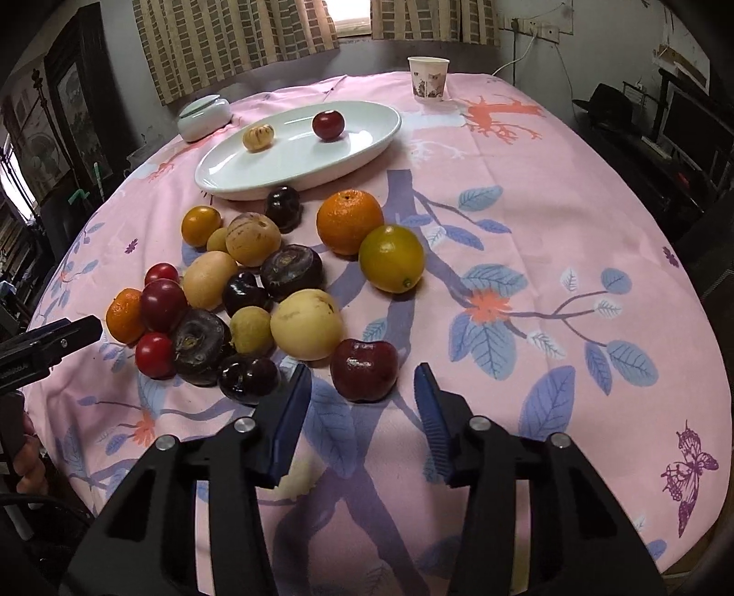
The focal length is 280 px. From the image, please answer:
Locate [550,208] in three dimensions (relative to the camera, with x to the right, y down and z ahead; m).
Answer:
(0.156, -0.076, 0.189)

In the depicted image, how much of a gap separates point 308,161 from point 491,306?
25.1 centimetres

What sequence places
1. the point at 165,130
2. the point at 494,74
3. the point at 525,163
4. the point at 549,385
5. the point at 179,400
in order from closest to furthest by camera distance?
the point at 549,385
the point at 179,400
the point at 525,163
the point at 494,74
the point at 165,130

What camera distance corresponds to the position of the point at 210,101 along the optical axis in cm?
45.0

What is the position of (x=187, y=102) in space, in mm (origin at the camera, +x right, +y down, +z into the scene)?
(-901, -1012, 969)

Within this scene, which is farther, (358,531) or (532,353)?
(532,353)

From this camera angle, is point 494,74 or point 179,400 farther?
point 494,74

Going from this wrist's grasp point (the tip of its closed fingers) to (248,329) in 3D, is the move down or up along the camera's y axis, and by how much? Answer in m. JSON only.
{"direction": "up", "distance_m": 0.020}

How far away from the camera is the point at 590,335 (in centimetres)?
12.4

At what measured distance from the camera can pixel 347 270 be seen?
0.619ft

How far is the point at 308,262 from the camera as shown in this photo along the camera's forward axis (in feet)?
0.555

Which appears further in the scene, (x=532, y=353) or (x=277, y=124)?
(x=277, y=124)

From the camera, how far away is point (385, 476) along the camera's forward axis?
10.6 centimetres

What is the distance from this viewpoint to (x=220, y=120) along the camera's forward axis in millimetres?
490

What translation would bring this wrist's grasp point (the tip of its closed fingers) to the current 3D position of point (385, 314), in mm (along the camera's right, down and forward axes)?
(12, -28, 34)

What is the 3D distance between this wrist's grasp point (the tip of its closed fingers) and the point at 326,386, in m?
0.026

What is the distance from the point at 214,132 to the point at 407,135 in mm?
481

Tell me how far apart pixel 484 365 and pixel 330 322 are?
0.080 metres

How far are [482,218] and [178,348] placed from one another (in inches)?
9.11

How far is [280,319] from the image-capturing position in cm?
13.3

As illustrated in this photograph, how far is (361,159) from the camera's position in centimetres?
23.2

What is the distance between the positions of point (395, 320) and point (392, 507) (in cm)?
10.0

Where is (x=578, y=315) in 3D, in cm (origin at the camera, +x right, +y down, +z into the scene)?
(12.9, 1.0, 13.3)

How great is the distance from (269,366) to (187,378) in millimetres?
60

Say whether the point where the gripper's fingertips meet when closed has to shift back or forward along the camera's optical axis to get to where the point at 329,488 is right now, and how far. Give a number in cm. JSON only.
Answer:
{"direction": "back", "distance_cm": 2.6}

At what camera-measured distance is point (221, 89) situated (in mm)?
937

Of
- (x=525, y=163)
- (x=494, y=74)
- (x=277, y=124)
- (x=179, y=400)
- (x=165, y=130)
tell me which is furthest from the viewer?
(x=165, y=130)
